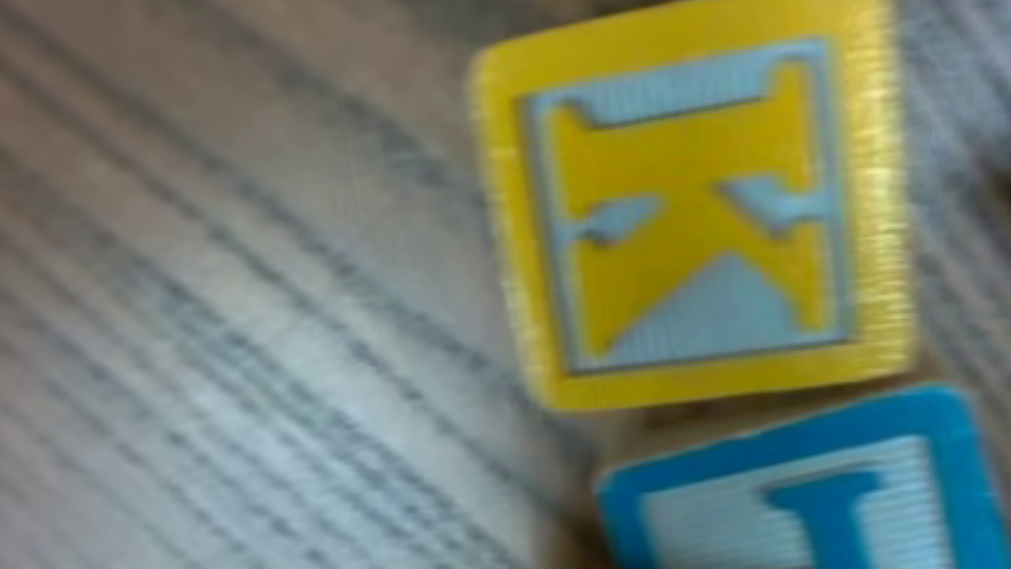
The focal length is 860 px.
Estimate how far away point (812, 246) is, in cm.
6.3
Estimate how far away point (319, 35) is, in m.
0.096
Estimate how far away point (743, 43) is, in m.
0.060
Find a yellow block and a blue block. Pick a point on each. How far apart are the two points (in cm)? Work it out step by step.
Yellow block: pixel (693, 117), depth ≈ 6.2 cm
Blue block: pixel (809, 533), depth ≈ 7.1 cm
Difference across the image ≈ 3.4 cm
Depth difference = 7.1 - 6.2 = 0.9 cm
Distance = √(difference across the image² + depth difference²) = √(3.4² + 0.9²) = 3.5 cm
